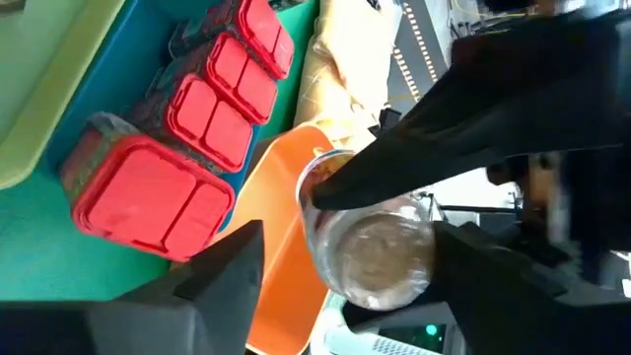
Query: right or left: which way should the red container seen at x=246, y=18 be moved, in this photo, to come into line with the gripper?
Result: Right
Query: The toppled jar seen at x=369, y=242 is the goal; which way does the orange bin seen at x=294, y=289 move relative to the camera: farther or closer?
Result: Closer
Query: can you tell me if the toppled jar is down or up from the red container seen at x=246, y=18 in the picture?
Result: Down
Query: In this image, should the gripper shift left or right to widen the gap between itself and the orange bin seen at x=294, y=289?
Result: Right
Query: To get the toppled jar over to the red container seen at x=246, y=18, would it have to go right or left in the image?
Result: Left
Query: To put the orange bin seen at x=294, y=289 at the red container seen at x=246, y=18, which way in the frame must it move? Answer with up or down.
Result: Up
